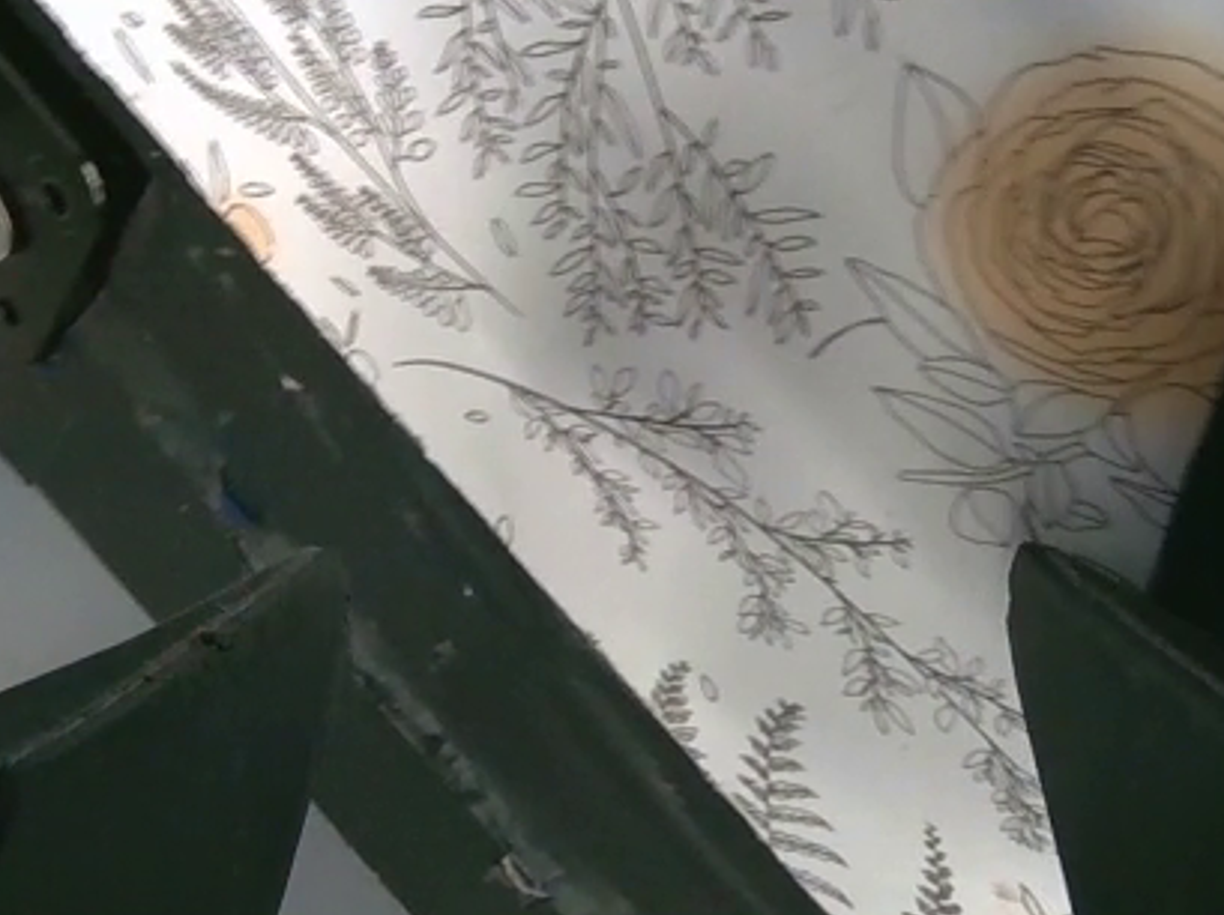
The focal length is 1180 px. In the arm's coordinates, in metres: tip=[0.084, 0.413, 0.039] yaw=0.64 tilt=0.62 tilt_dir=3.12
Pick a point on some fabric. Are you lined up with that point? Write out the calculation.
Fabric: at (758, 103)
Where the gripper would land if it went straight down: (762, 486)
Offset right in the picture ≈ -0.002 m
Offset up in the picture ≈ 0.054 m
Picture right, in the arm's axes = (cos(yaw), sin(yaw)) = (cos(0.64), sin(0.64)) = (0.802, 0.597)
Picture up, in the arm's axes = (-sin(yaw), cos(yaw)) = (-0.597, 0.802)
Move = offset right × picture right + offset up × picture up = -0.002 × (0.802, 0.597) + 0.054 × (-0.597, 0.802) = (-0.034, 0.042) m
New position = tip + move = (0.084, 0.413) + (-0.034, 0.042) = (0.050, 0.455) m
Distance to move = √((-0.034)² + 0.042²) = 0.054 m
Lined up (within 0.02 m)? 0.054 ≥ 0.02, so no
